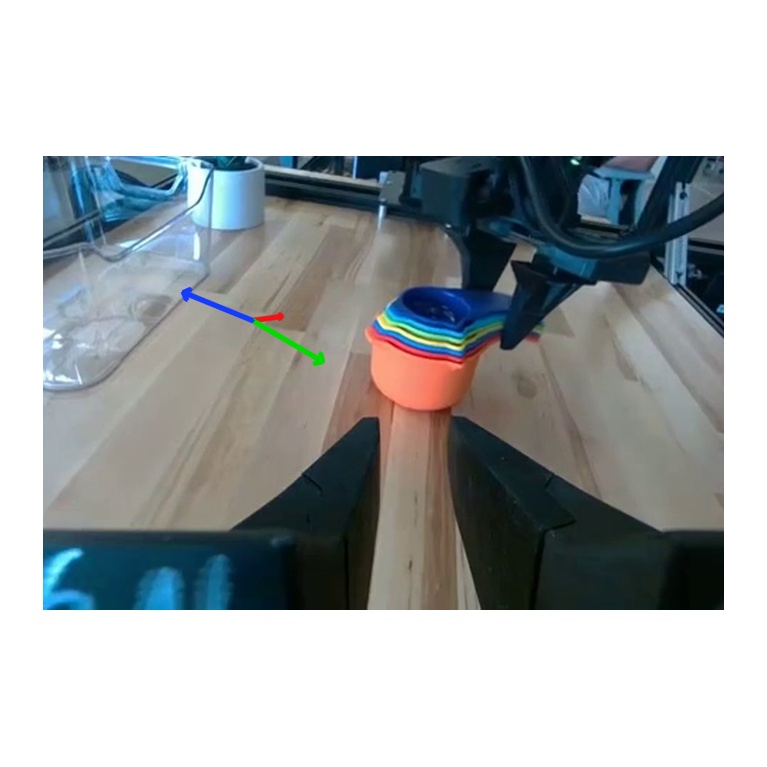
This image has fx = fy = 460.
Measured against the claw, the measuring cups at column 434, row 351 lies right.
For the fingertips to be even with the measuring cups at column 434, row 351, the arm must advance 0.193 meters.
